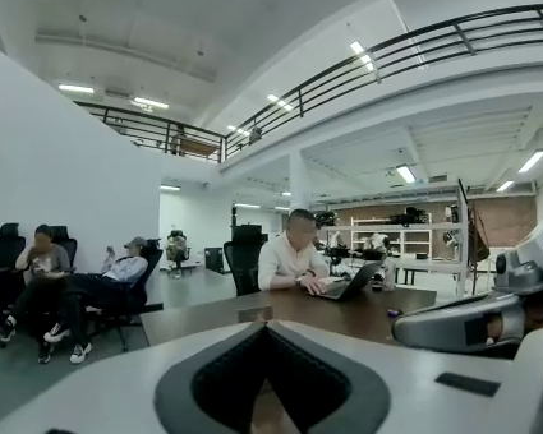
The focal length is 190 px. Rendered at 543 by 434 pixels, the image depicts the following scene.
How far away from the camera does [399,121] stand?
6.521 feet

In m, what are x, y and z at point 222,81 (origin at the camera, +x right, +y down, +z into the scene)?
(-1.413, -4.113, 5.074)

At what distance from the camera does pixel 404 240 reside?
19.979ft

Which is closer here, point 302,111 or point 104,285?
point 104,285

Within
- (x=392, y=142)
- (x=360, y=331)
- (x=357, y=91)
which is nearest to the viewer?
(x=360, y=331)

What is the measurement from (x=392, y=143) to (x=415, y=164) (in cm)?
84.0

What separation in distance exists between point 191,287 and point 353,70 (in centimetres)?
484.3

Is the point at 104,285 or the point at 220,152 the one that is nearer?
the point at 104,285

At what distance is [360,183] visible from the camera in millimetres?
4972

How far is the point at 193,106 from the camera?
6.427 m

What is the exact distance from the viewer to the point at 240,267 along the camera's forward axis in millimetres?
1546

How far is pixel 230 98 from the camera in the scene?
4.770m

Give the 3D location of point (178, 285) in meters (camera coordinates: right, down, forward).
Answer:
(-1.919, 1.400, 3.576)

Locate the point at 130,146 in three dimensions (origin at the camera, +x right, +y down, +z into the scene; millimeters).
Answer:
(-1862, -976, 2160)

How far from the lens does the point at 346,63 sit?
8.365ft

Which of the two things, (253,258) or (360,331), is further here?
(253,258)

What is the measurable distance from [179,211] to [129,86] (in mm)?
4687

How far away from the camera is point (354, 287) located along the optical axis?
0.853m

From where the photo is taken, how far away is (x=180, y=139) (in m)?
4.167

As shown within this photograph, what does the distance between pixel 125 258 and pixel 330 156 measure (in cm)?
376.3

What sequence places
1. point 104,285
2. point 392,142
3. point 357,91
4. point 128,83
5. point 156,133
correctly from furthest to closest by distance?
point 128,83
point 156,133
point 392,142
point 357,91
point 104,285

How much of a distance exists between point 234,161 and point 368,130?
273.4cm

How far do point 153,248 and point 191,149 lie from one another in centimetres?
336.1
